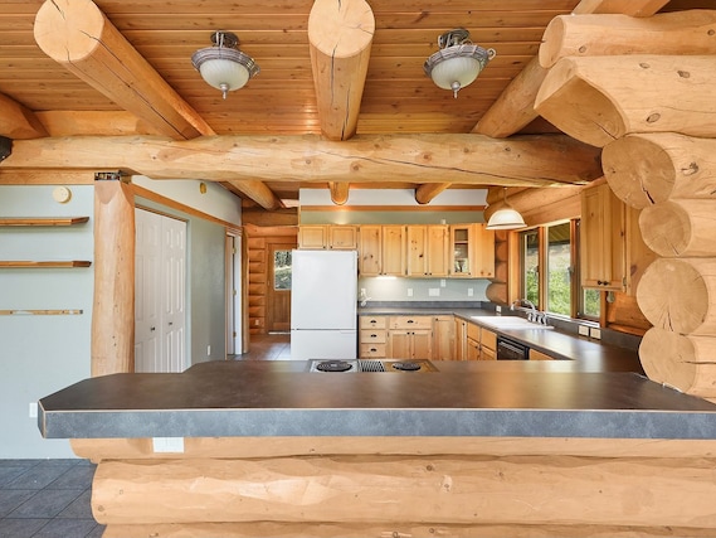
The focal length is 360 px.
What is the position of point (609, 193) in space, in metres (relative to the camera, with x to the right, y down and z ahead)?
(1.63, -0.49, 2.42)

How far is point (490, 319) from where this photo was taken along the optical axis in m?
4.15

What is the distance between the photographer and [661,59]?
49.1 inches

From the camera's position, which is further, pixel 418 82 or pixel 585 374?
pixel 418 82

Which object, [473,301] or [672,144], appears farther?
[473,301]

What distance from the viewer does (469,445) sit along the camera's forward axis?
4.66ft

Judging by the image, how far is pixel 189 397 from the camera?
1.17 meters

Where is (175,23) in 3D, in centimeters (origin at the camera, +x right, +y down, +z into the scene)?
(-80, -108, 154)

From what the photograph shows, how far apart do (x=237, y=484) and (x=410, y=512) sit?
68 cm

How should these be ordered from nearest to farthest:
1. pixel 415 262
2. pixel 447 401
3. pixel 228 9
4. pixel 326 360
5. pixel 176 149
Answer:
pixel 447 401
pixel 228 9
pixel 326 360
pixel 176 149
pixel 415 262

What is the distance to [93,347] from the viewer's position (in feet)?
8.18

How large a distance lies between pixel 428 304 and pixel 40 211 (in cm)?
432

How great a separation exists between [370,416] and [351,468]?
450mm

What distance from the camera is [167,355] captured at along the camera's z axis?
3598 millimetres

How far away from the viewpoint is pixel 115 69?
1.58m

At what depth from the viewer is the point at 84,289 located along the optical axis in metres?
2.65

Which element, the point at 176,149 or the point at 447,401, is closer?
the point at 447,401

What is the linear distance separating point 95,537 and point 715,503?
2921 mm

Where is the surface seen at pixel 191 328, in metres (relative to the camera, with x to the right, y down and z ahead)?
(-1.94, 0.69, 4.10)

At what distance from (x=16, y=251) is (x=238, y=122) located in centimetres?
194

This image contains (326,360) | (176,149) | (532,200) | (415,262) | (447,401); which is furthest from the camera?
(415,262)

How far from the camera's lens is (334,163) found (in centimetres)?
250

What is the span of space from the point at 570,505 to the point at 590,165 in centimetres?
220
